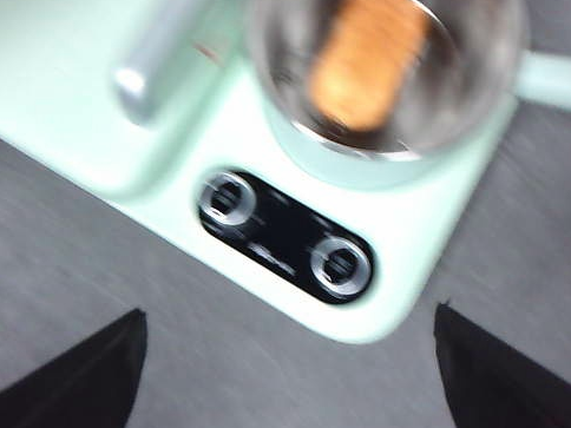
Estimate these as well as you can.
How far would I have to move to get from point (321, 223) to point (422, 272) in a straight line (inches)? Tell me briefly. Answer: It's about 3.0 in.
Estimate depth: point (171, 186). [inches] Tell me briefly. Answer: Somewhere near 14.8 in.
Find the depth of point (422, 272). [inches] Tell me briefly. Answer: Roughly 14.0 in from the viewpoint.
